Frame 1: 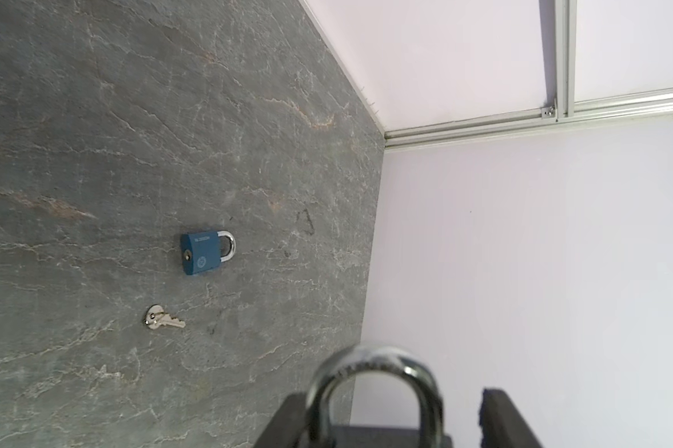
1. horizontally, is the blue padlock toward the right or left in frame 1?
Left.
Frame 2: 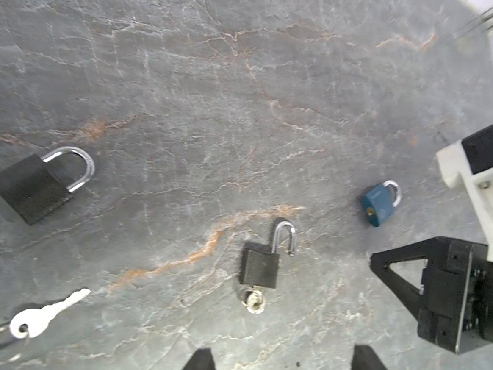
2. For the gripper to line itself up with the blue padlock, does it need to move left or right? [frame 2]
Right.
